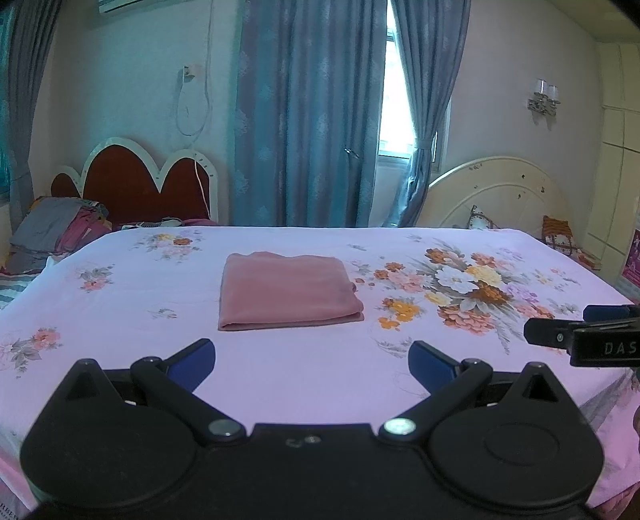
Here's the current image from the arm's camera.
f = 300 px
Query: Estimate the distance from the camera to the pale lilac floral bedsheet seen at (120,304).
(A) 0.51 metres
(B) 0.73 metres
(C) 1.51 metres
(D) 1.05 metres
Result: A
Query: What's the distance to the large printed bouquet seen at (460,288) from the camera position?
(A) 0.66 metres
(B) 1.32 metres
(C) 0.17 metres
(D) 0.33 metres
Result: A
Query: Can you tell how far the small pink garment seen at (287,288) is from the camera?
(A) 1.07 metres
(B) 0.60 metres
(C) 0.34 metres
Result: B
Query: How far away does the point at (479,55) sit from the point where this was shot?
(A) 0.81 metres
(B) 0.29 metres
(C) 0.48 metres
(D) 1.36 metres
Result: D
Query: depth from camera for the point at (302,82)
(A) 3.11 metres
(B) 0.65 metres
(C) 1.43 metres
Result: C
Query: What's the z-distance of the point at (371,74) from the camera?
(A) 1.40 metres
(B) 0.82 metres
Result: A
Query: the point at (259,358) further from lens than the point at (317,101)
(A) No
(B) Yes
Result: A
